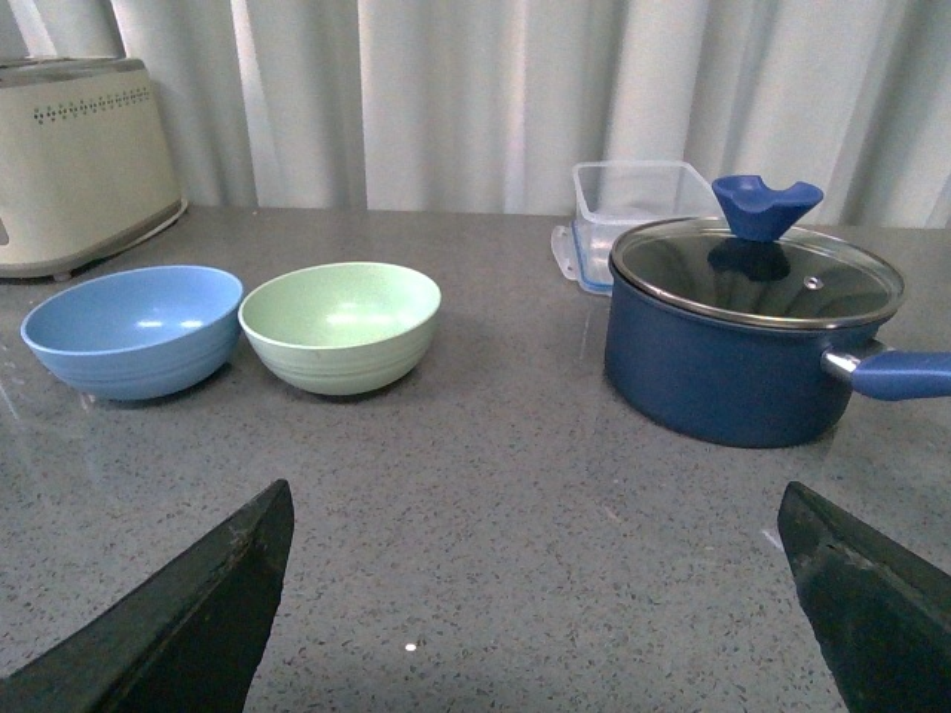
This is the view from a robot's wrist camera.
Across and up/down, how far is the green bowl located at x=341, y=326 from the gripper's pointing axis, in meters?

To line the gripper up with the green bowl located at x=341, y=326 in its own frame, it should move 0.113 m to the left and 0.134 m down.

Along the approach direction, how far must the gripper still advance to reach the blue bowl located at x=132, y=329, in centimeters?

Roughly 31.6 cm ahead of the tips.

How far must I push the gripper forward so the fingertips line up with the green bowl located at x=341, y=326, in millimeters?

334 mm from the fingertips.

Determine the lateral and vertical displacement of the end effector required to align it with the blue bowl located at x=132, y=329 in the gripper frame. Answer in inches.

In gripper coordinates, pointing the fingers straight at the blue bowl located at x=132, y=329 calls for a shift of 10.4 in to the left and 5.0 in down.

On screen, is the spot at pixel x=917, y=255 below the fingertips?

No.

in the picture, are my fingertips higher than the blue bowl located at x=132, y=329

No.

